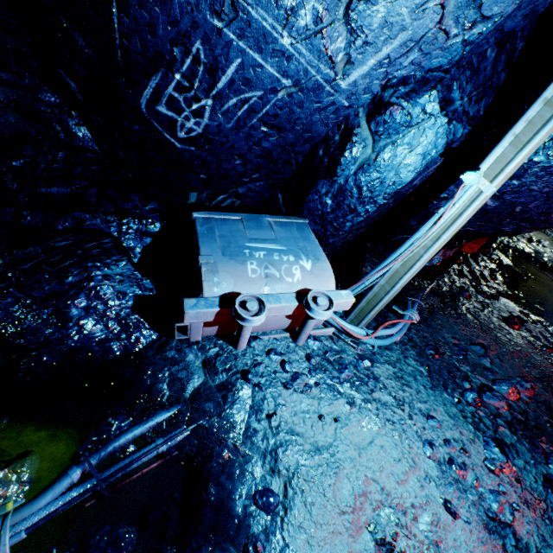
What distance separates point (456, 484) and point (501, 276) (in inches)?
254

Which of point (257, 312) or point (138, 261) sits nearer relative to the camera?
point (257, 312)

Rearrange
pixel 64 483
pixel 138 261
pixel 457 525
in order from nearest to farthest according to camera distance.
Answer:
pixel 64 483 → pixel 457 525 → pixel 138 261

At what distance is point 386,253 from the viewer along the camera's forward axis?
5.11 metres

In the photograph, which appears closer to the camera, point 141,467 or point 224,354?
point 141,467

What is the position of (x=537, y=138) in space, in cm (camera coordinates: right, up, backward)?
(182, 96, -193)

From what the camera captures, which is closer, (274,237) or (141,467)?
(141,467)

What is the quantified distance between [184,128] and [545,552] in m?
4.58

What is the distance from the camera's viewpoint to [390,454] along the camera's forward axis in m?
2.30

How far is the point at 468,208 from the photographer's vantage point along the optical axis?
2.30 metres

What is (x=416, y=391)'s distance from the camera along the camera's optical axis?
292 centimetres

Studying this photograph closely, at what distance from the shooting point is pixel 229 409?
2186mm

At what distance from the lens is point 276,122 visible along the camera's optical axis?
2.55 metres

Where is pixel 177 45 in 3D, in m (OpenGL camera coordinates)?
(-0.68, 1.58, -1.89)

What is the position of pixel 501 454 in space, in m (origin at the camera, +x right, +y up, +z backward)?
(2.12, -1.68, -2.61)

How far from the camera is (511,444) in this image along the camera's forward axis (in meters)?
2.80

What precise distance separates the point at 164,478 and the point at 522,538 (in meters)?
2.75

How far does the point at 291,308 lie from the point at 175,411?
1.24 m

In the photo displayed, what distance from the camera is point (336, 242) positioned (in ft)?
11.5

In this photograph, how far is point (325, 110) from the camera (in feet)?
8.06

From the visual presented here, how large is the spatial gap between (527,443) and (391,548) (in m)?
2.11

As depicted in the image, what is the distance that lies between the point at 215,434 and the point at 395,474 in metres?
1.45

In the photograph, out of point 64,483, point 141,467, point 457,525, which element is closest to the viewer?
point 64,483
